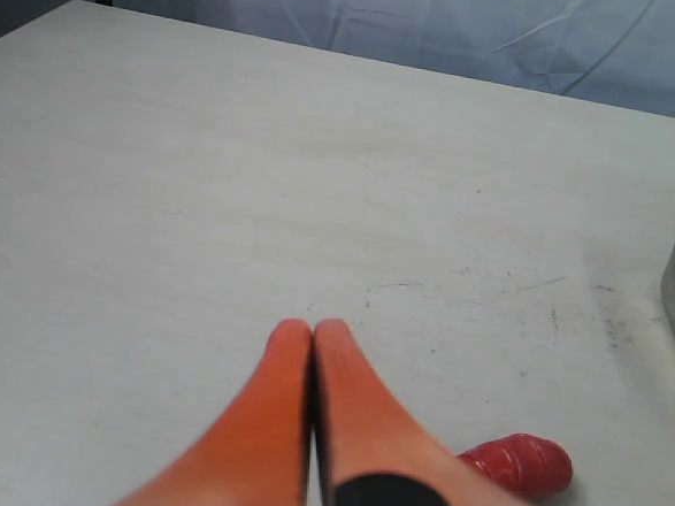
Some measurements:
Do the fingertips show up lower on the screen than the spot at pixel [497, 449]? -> No.
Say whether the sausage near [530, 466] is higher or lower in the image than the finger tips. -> In the image, the sausage near [530, 466] appears lower than the finger tips.
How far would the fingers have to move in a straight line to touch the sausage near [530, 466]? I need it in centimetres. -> Looks like 18.1 cm.
